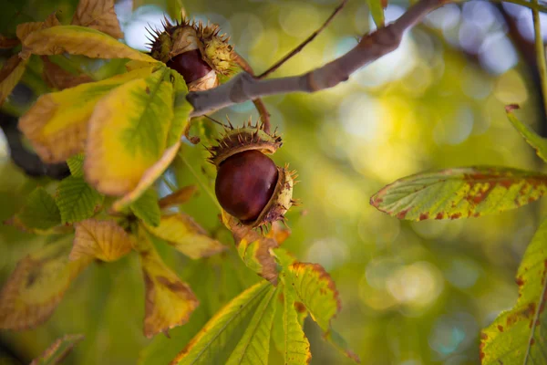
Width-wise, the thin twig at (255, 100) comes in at 4 mm.
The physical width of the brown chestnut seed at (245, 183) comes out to 31 mm.
